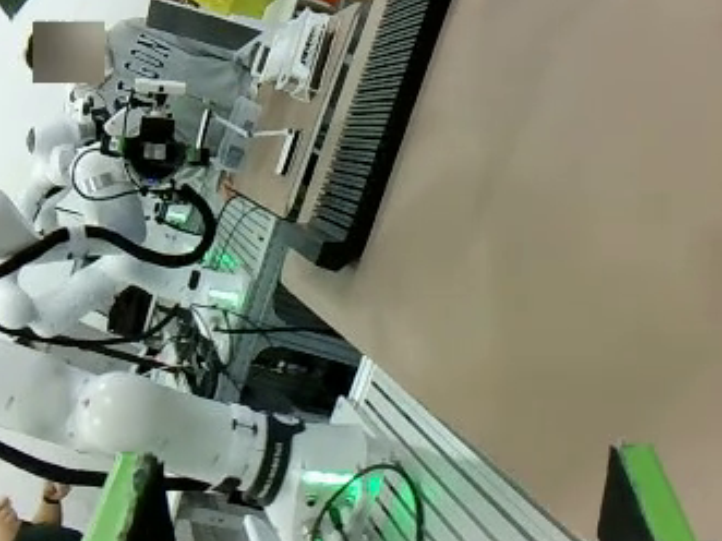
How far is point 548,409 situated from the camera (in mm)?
493

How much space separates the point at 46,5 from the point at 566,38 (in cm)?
533.6

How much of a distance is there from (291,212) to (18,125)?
12.751ft

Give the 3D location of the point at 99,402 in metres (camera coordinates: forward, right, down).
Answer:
(0.928, -0.323, 0.165)

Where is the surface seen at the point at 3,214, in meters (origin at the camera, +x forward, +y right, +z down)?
(1.071, -0.525, -0.079)

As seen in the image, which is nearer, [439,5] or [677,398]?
[677,398]

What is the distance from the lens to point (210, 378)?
2204 millimetres

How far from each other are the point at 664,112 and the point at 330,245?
1.589 feet

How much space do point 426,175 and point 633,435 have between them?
0.433 meters

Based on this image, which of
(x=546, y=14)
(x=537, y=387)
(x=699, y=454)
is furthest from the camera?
(x=546, y=14)

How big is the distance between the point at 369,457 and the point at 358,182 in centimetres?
38.6

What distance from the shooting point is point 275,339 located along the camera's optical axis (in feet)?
7.004

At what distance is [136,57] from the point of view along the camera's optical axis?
292.2 cm

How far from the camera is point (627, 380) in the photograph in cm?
42.9

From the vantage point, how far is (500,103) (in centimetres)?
68.0

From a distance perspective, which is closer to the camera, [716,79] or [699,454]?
[699,454]

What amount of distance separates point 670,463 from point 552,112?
31.2cm

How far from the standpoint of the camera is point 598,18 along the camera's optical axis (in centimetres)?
56.2

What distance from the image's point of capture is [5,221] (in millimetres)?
1074

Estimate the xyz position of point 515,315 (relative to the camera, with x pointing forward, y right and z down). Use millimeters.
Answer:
(563, 112, 33)

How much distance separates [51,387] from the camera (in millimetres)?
933

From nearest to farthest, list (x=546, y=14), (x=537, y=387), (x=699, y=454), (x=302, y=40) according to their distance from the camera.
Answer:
(x=699, y=454), (x=537, y=387), (x=546, y=14), (x=302, y=40)
